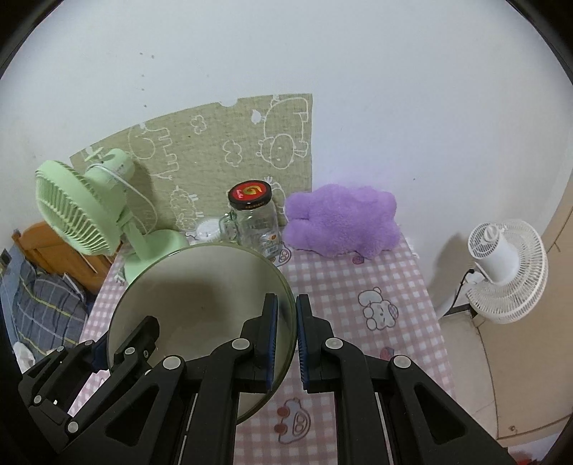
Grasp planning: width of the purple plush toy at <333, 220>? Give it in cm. 12.3
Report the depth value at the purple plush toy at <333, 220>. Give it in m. 0.379
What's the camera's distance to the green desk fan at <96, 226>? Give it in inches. 8.7
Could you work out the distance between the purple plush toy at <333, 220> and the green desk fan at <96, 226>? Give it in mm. 379
